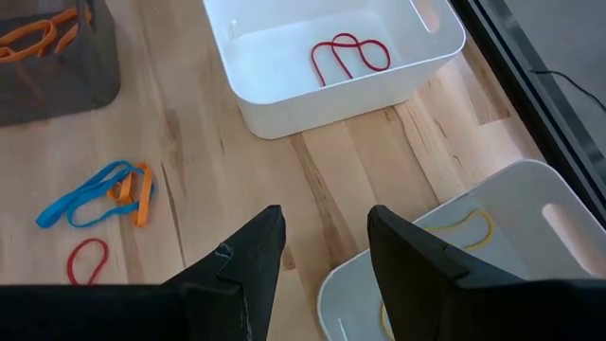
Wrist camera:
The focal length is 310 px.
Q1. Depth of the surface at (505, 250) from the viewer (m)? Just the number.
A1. 0.274

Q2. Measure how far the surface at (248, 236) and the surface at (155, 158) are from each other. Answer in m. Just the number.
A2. 0.235

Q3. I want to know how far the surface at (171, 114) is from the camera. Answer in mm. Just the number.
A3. 295

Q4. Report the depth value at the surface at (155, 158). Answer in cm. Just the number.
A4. 27.9

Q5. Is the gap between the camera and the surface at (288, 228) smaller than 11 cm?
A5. No.

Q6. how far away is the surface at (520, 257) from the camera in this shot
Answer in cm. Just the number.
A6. 27.0

